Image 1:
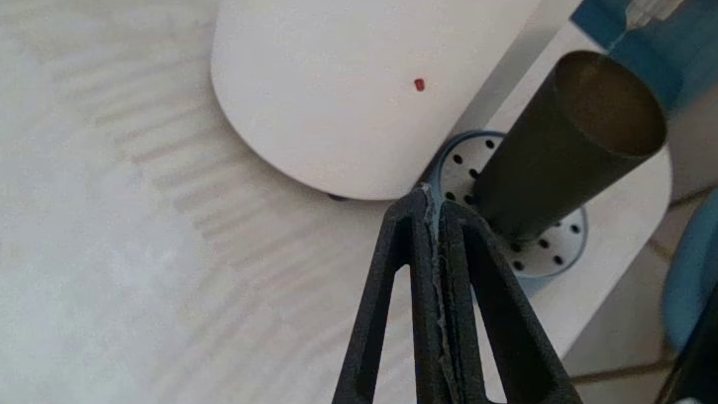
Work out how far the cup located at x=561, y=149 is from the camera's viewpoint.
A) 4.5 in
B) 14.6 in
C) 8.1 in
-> B)
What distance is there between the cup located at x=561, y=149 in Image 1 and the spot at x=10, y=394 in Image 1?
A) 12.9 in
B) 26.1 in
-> A)
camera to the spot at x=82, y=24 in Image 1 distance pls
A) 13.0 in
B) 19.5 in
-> B)
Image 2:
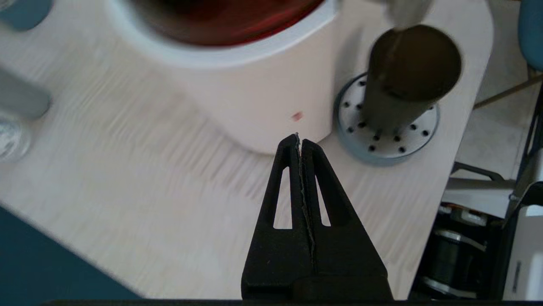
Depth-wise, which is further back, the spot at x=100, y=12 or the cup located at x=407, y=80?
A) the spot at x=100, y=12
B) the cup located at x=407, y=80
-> A)
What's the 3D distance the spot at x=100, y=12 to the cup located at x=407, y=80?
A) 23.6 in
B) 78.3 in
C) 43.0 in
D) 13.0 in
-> A)
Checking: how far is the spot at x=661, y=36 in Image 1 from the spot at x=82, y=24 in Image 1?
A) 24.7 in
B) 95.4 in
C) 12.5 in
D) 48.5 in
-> D)
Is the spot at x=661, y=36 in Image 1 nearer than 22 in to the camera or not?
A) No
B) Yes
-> A)
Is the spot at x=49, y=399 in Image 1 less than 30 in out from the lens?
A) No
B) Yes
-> B)
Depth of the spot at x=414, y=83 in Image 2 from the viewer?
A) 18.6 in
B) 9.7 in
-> B)
